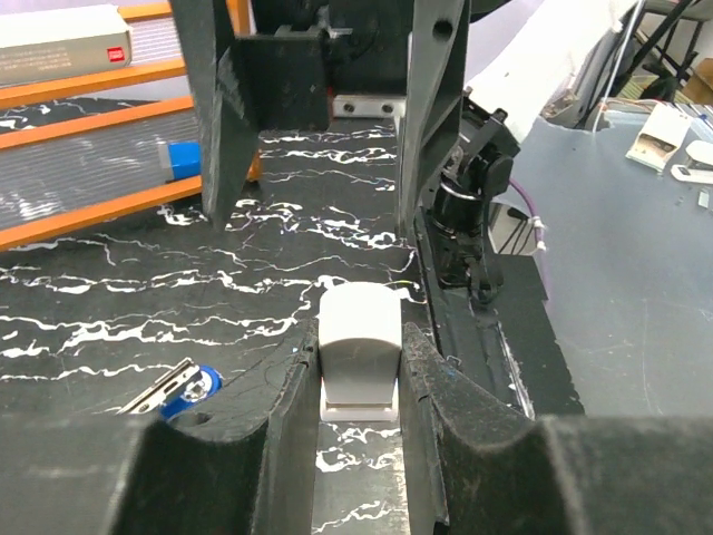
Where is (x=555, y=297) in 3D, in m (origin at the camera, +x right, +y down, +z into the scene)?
(0.211, 0.031, 0.505)

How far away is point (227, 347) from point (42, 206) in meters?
0.279

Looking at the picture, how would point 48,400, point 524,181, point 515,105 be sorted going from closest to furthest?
point 48,400 → point 515,105 → point 524,181

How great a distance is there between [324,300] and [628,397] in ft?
1.360

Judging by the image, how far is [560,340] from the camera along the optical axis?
0.467 meters

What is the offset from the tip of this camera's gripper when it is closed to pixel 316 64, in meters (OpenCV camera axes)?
(-0.020, -0.114, 0.077)

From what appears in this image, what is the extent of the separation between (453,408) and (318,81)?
194mm

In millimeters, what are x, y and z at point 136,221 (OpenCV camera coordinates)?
(-238, -50, 527)

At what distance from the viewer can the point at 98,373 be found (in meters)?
0.404

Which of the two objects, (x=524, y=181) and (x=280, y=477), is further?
(x=524, y=181)

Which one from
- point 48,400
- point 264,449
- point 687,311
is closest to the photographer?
point 264,449

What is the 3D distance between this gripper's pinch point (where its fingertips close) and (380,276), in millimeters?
356

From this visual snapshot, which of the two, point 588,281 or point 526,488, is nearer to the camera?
point 526,488

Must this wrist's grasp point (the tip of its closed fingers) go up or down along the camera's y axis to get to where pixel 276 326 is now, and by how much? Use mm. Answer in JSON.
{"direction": "down", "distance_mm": 36}

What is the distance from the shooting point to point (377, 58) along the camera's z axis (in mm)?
232

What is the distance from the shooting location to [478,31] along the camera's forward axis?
68.9cm

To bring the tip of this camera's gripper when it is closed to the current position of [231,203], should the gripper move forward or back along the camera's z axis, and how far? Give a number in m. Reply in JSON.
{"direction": "forward", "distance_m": 0.065}

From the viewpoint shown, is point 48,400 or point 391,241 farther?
point 391,241

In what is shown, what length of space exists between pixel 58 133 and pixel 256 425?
2.164 feet

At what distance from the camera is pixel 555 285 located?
517 mm

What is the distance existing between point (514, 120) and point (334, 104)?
0.831 ft

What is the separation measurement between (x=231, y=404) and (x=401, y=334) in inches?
2.06

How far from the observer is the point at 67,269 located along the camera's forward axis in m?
0.475

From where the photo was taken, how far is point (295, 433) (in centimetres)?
8.6

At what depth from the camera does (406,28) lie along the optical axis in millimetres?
218

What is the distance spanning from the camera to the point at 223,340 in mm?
436

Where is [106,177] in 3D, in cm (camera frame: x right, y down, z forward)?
(-29.0, -10.4, 56.3)
